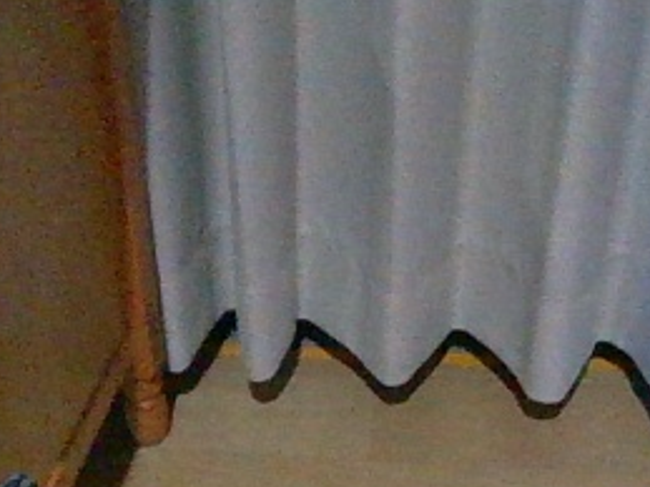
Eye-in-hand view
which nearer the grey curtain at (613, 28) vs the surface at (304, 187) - The grey curtain at (613, 28)
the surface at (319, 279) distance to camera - 94.6 centimeters
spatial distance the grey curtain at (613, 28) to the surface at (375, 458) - 42.1 centimeters
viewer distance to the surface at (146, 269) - 85.9 centimeters
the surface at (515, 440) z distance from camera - 91.2 centimeters
